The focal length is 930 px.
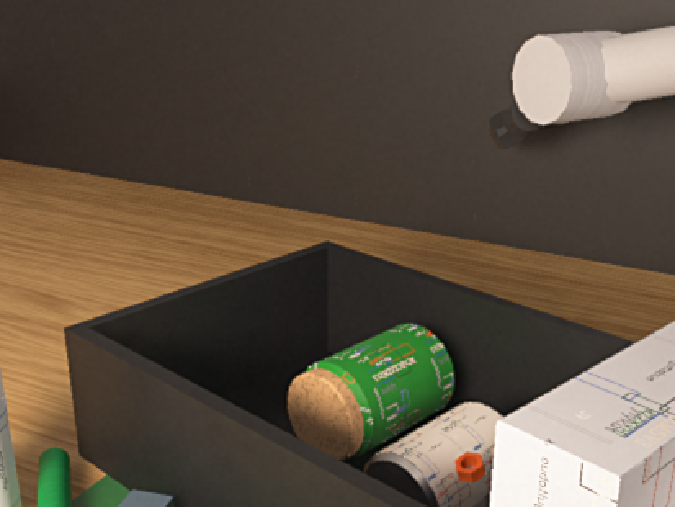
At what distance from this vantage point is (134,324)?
2.587 ft

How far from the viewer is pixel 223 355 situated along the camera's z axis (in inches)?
34.28

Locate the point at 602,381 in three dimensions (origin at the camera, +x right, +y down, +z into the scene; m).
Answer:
(0.128, 0.062, 0.439)

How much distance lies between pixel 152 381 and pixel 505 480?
34.1 centimetres

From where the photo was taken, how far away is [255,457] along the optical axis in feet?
1.996

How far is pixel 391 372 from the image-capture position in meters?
0.772

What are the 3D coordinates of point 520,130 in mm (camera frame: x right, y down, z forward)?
(202, -136, 1017)

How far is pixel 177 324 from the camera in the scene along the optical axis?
0.822 meters

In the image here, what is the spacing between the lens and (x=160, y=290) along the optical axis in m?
1.149

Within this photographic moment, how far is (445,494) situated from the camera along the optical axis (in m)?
0.643

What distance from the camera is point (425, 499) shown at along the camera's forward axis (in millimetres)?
638

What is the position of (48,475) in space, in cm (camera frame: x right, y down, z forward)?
(-22.5, 17.3, 72.6)

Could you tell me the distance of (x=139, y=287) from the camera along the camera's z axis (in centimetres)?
115.9
